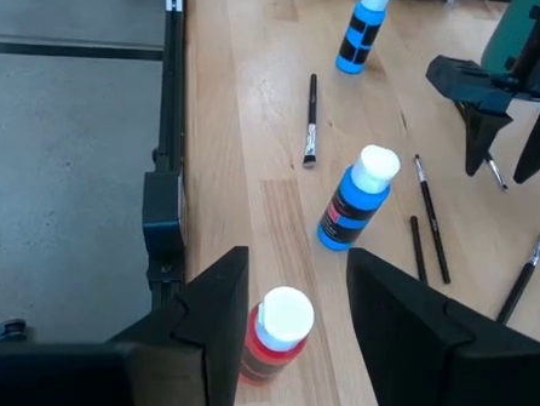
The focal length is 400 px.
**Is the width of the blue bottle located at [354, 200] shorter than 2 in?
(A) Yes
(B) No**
A

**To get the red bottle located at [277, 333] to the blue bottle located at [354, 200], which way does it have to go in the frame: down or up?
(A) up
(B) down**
A

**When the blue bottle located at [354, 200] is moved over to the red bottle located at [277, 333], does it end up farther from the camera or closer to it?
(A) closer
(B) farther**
A

